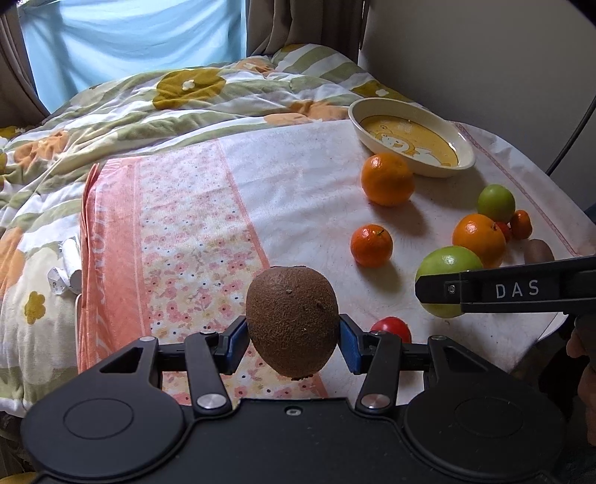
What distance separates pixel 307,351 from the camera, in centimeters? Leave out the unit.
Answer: 12.6
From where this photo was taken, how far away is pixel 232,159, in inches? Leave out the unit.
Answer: 12.7
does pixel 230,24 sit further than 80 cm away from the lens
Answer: Yes
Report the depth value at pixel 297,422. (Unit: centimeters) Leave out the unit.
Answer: 5.6
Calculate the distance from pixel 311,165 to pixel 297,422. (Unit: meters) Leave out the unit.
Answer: 0.307
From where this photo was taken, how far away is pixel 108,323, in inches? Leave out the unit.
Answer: 7.5
